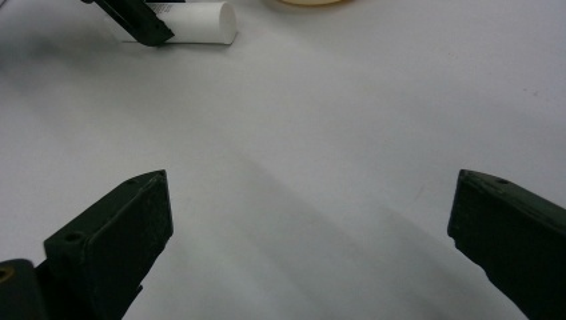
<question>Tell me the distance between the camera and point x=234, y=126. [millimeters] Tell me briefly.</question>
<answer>Roughly 159 mm.</answer>
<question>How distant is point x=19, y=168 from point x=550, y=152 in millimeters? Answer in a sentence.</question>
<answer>They're about 272 mm apart.</answer>
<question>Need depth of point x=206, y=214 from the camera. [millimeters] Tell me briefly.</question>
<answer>Around 135 mm.</answer>
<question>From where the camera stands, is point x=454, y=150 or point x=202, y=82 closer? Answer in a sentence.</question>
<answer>The nearer one is point x=454, y=150.</answer>
